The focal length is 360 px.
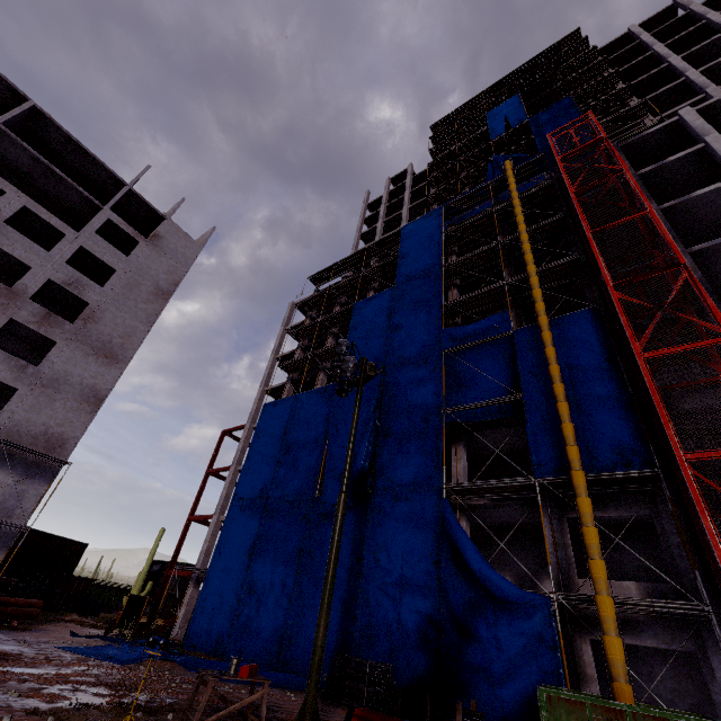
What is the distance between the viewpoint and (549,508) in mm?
15055

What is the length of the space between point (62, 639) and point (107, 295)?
23.3 meters

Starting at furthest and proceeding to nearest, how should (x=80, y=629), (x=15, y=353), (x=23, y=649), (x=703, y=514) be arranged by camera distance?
(x=15, y=353), (x=80, y=629), (x=23, y=649), (x=703, y=514)

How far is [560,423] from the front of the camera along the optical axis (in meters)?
15.2

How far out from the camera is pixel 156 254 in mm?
34062

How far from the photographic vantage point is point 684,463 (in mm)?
11234

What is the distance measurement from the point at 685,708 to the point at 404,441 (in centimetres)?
1393

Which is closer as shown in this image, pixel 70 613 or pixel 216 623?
pixel 216 623

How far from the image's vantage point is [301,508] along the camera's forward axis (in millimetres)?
21016

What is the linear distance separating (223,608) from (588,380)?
22369 millimetres

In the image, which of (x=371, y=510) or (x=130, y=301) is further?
(x=130, y=301)

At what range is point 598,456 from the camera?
13.7 m

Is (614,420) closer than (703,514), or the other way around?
(703,514)

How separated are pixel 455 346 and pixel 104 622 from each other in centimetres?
3281

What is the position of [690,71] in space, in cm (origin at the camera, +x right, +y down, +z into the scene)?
(2802, -2457, 3066)

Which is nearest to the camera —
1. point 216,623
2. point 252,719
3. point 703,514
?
point 252,719

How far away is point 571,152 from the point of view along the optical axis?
904 inches

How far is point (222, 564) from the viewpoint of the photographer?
22.2 m

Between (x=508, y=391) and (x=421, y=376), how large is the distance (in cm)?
498

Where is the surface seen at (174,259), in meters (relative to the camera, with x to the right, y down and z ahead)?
(-18.34, -9.92, 35.47)

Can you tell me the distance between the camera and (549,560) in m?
12.8

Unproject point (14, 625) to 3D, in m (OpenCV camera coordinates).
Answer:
(-17.85, 13.67, 18.58)

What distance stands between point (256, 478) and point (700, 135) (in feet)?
115
